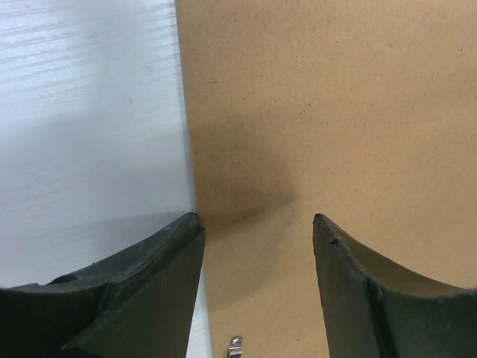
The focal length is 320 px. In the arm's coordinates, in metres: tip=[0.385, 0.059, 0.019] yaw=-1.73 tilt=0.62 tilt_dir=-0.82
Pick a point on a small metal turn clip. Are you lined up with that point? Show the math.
Small metal turn clip: pixel (238, 339)
Where the gripper would land if it went straight down: (249, 210)
Offset right in the picture: about -0.009 m
Offset up in the picture: about -0.085 m
Picture right, in the arm's axes = (cos(yaw), sin(yaw)) = (cos(-1.73), sin(-1.73)) = (-0.159, -0.987)
Picture up, in the arm's axes = (-sin(yaw), cos(yaw)) = (0.987, -0.159)
Move = offset right * picture right + offset up * picture up = -0.009 * (-0.159, -0.987) + (-0.085) * (0.987, -0.159) = (-0.082, 0.022) m
New position = tip + move = (0.385, 0.059) + (-0.082, 0.022) = (0.303, 0.081) m
Length of the move = sqrt((-0.082)^2 + 0.022^2) = 0.085 m
Lined up (within 0.02 m)? 0.085 >= 0.02, so no
